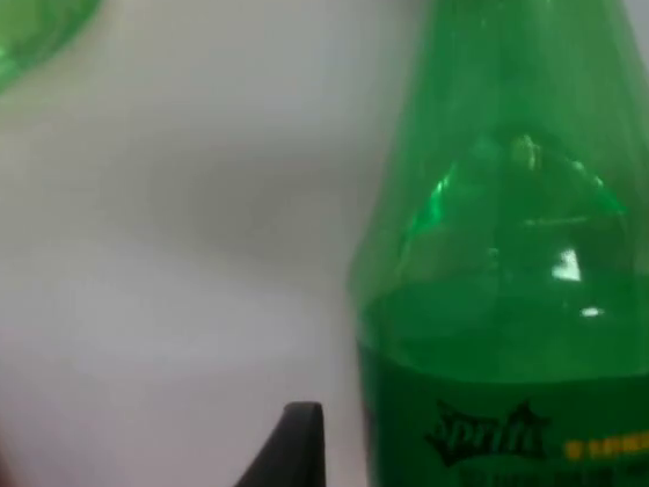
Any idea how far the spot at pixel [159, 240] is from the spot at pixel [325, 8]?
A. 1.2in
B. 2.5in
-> B. 2.5in
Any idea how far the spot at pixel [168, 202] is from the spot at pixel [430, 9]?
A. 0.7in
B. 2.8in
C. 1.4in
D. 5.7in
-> B. 2.8in
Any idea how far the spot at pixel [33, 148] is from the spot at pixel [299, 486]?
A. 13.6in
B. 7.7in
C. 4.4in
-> C. 4.4in
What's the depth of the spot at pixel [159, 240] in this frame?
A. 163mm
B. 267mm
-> A. 163mm
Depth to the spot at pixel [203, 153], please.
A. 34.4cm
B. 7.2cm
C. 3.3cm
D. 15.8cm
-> D. 15.8cm
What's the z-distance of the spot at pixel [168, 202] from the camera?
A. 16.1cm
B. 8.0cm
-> A. 16.1cm
